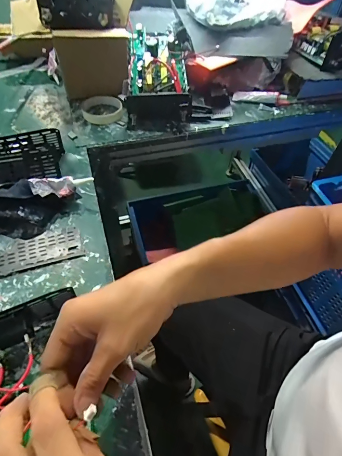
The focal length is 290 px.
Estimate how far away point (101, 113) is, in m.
0.610
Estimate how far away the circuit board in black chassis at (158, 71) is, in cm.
62.5
